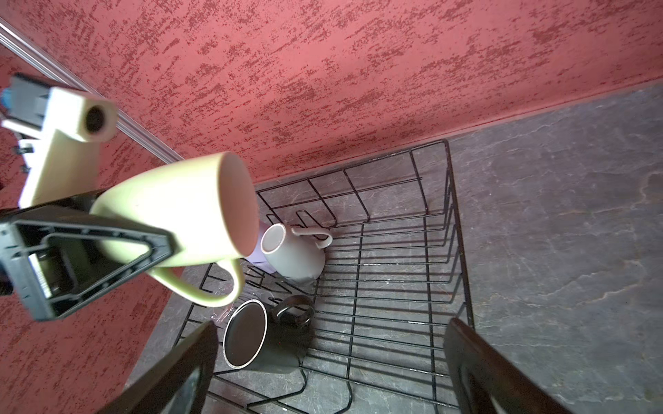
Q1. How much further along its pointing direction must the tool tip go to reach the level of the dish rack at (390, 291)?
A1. 210 mm

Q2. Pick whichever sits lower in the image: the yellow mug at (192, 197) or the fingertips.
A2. the fingertips

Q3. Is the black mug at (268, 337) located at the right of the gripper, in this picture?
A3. no

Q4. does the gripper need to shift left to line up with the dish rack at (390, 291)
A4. no

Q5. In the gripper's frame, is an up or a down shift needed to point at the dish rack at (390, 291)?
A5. down

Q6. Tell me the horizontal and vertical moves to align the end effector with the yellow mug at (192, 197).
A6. left: 92 mm / up: 21 mm

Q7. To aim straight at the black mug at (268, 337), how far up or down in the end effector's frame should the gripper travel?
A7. down: 188 mm

